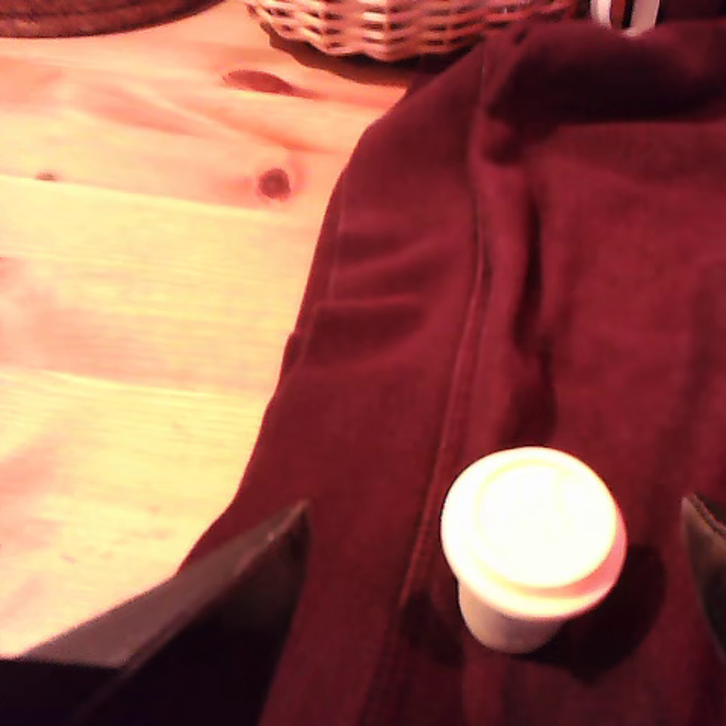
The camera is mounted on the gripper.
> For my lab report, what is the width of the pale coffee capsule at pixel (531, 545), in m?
0.035 m.
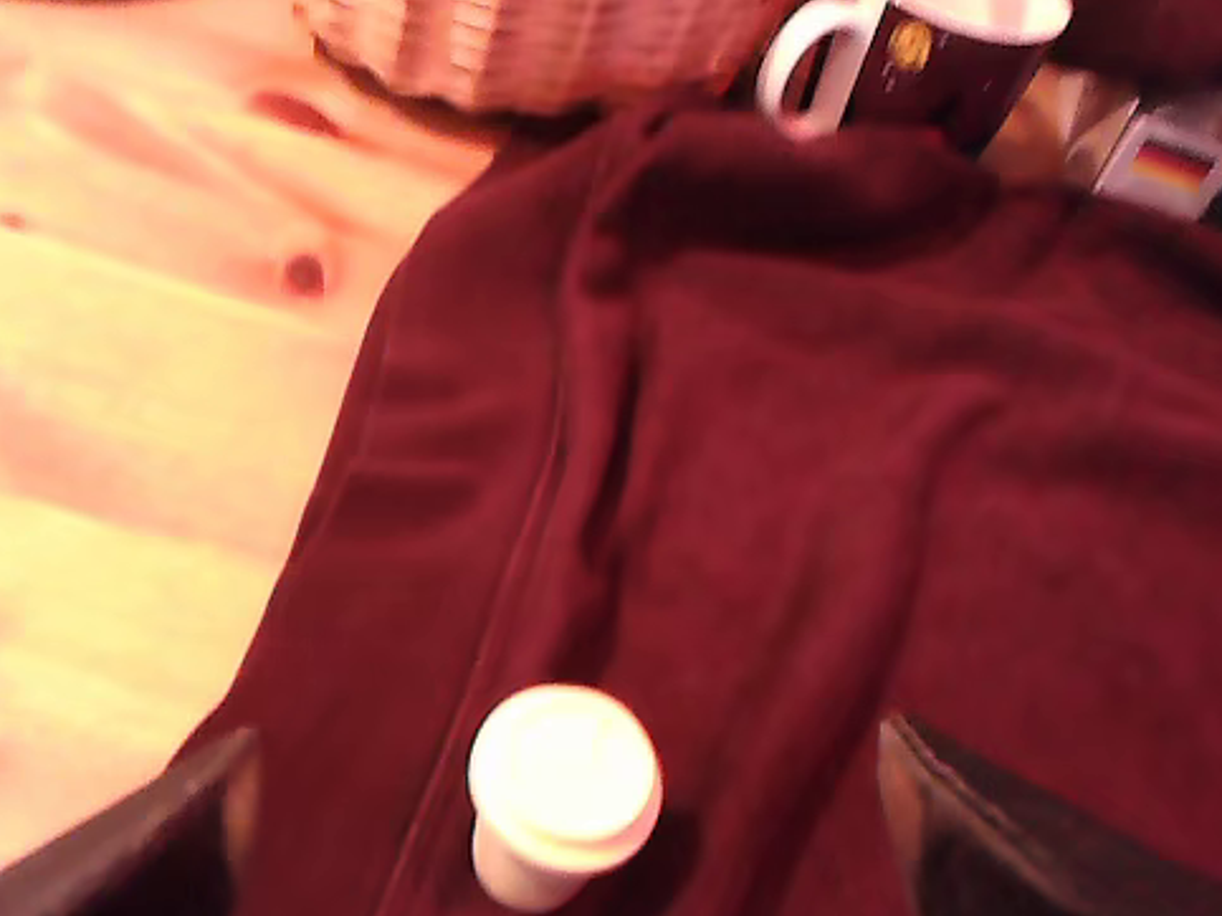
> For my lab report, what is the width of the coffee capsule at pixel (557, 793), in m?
0.036 m.
